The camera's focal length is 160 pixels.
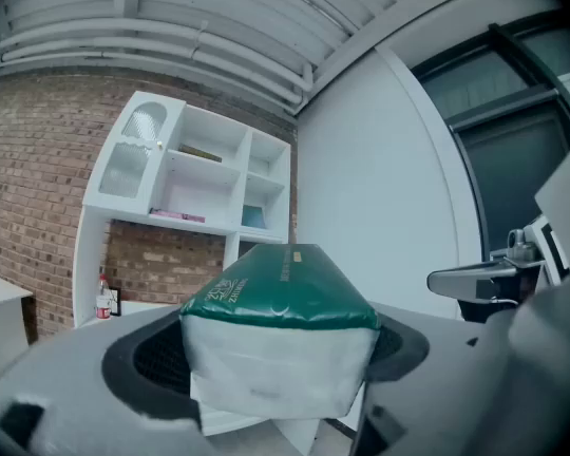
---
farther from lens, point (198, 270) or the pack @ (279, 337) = point (198, 270)
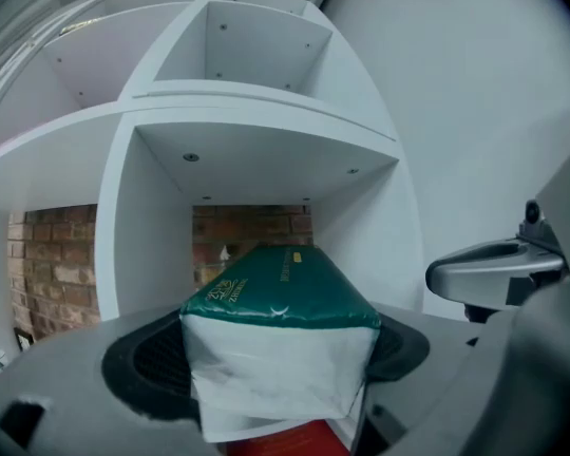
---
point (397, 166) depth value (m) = 0.162
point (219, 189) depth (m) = 0.214
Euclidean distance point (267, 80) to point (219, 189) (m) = 0.356
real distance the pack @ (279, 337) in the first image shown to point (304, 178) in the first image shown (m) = 1.415
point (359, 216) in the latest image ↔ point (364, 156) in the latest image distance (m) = 0.100
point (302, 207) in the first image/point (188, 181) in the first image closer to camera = point (188, 181) in the first image
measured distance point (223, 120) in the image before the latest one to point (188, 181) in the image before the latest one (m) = 0.418
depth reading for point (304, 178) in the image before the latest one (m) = 1.380
